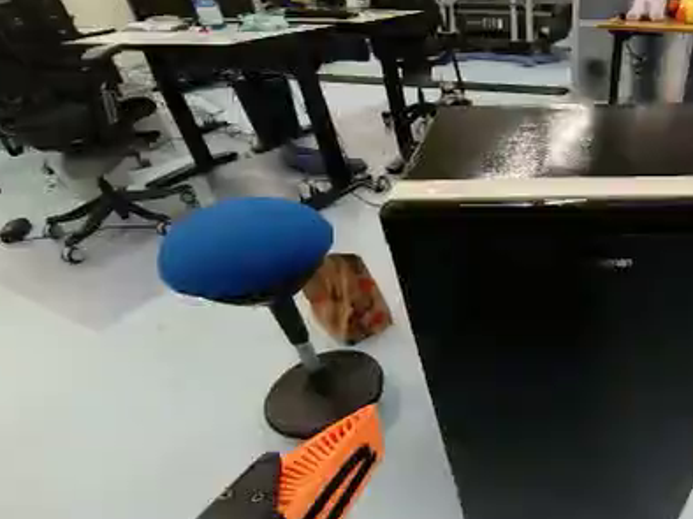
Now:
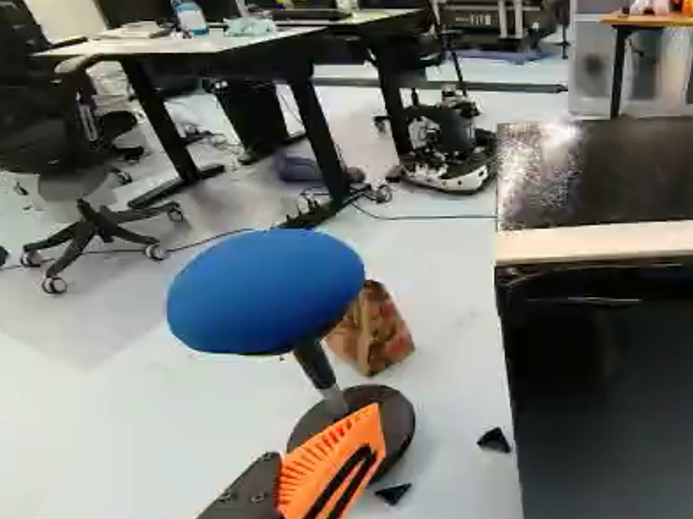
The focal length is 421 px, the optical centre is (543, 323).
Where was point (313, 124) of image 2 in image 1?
[318, 116]
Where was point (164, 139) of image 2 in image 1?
[182, 127]
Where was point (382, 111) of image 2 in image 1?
[387, 107]
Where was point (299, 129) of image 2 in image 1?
[308, 121]
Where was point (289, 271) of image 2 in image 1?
[262, 230]
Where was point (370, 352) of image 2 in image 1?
[349, 322]
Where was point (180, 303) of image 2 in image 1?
[167, 251]
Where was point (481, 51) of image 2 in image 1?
[492, 54]
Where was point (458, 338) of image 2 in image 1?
hidden
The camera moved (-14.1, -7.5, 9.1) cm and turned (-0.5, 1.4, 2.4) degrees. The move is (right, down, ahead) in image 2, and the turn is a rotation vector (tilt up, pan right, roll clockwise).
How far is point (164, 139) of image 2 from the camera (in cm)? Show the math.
In image 1: (182, 127)
Lens distortion: too large to triangulate
Depth by eye ≈ 227.1 cm
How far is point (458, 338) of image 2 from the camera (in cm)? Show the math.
In image 1: hidden, so can't triangulate
Depth by eye ≈ 142.2 cm
